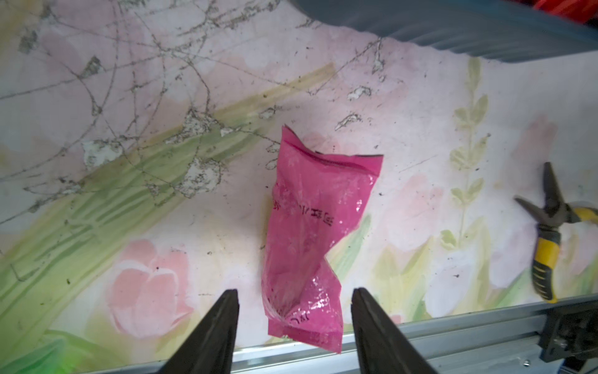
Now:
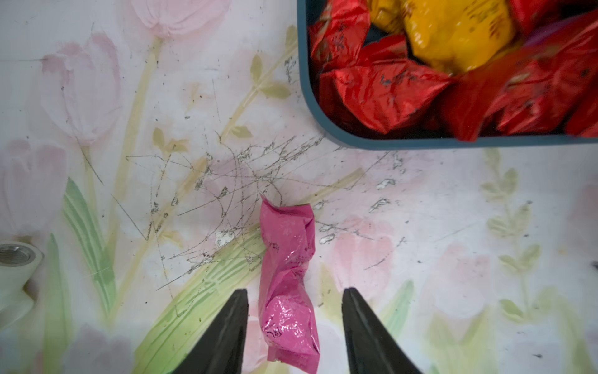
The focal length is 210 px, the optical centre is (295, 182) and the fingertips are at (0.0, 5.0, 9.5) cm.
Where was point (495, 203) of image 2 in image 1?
[462, 133]
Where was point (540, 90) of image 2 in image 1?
out of view
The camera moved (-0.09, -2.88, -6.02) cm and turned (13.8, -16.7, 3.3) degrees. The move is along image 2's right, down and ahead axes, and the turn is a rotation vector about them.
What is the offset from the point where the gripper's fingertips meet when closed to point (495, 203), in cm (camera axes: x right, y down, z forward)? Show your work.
Same point in image 1: (462, 133)
Lens distortion: small
Without the rotation = (462, 133) rotated by (-13.8, 16.7, -3.3) degrees = (582, 162)
Shift in x = 582 - 495 = 87 px
Pixels from centre = 582 - 295 = 287 px
Depth = (focal length × move right - pixels from centre × move ahead) / shift = (210 × (-0.09) - 287 × (-6.02)) / 87 = (-18.9 - (-1727.74)) / 87 = 1708.84 / 87 = 19.6 cm
Right of the camera ≈ 18.8 cm
Down from the camera ≈ 1.9 cm
From the fingertips = (right, down, depth) - fingertips = (18.8, 1.9, 19.6) - (0.0, 5.0, 9.5) = (18.8, -3.1, 10.1) cm
Between the fingers? no
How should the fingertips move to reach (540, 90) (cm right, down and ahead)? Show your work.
Same point in image 1: out of view, so can't triangulate
Depth ≈ 12.8 cm
Right of the camera ≈ 15.1 cm
Down from the camera ≈ -5.2 cm
From the fingertips = (right, down, depth) - fingertips = (15.1, -5.2, 12.8) - (0.0, 5.0, 9.5) = (15.1, -10.2, 3.3) cm
Between the fingers? no
